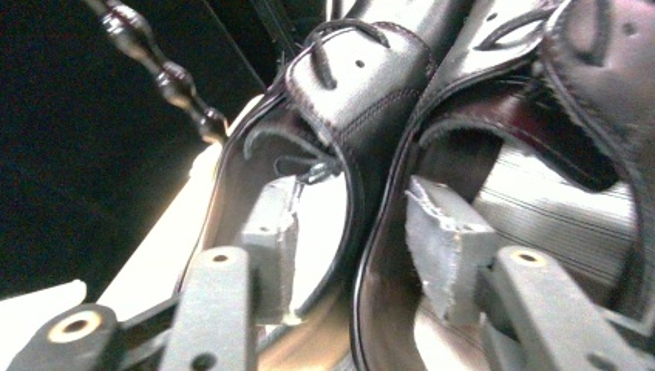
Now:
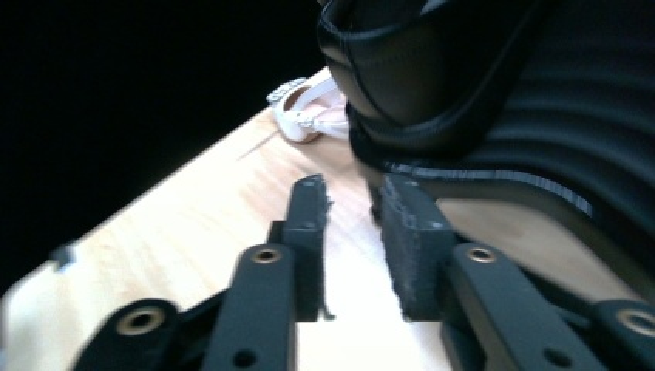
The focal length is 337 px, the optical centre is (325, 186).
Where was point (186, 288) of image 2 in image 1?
out of view
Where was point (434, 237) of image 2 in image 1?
on the gripper
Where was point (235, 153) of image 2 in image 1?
[178, 239]
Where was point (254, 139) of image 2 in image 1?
[192, 219]
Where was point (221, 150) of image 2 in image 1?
[162, 239]
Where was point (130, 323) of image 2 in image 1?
on the gripper
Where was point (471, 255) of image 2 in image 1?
on the gripper
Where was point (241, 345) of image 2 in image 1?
on the gripper
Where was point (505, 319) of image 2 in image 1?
on the gripper
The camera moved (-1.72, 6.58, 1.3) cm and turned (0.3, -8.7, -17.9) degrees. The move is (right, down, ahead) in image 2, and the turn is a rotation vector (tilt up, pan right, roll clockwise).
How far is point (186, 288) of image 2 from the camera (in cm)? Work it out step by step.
In image 1: out of view, so can't triangulate
Depth ≈ 32.7 cm
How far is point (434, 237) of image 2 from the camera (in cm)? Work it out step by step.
In image 1: it moves with the camera, so can't triangulate
Depth ≈ 7.6 cm
